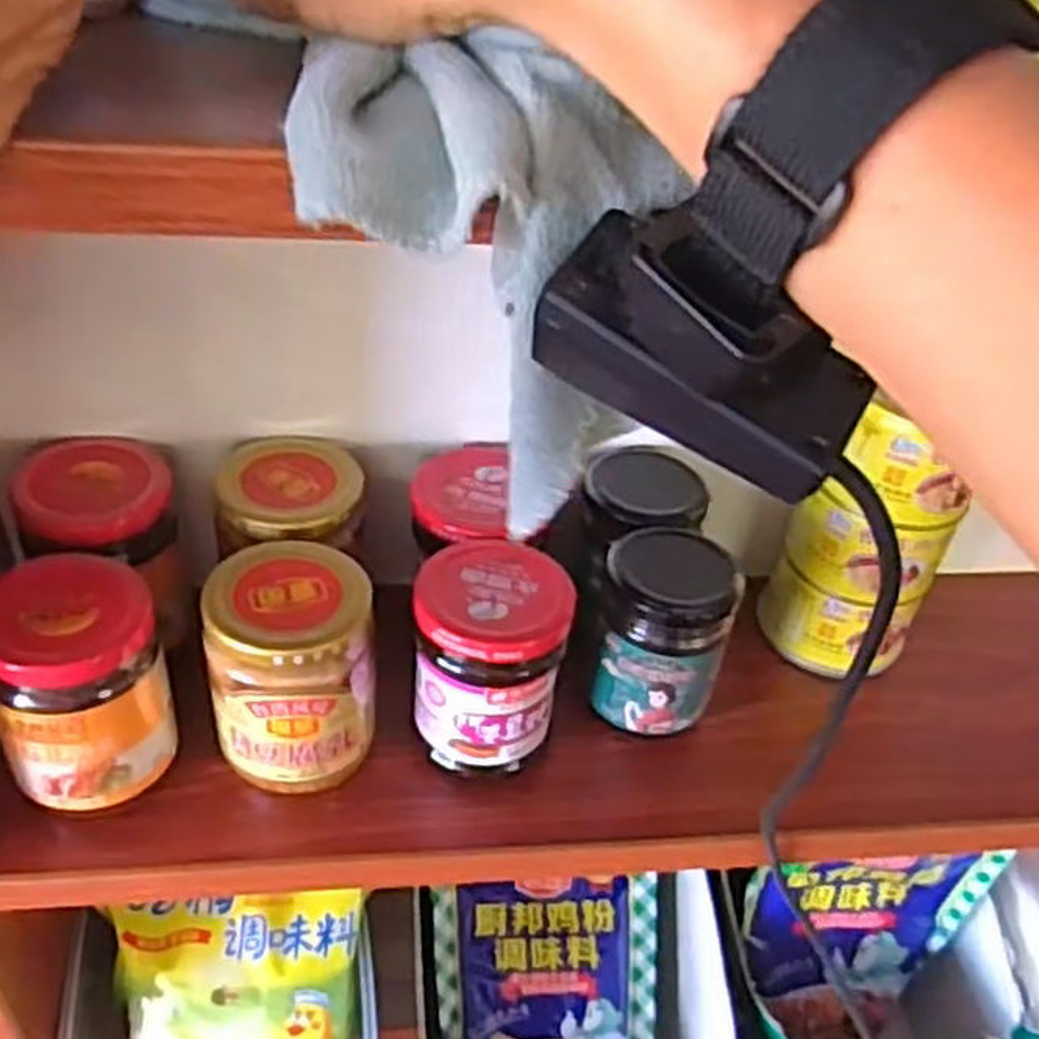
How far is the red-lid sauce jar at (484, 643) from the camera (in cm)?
45.2
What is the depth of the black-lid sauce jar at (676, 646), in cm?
46.9
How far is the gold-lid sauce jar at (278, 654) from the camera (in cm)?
43.2
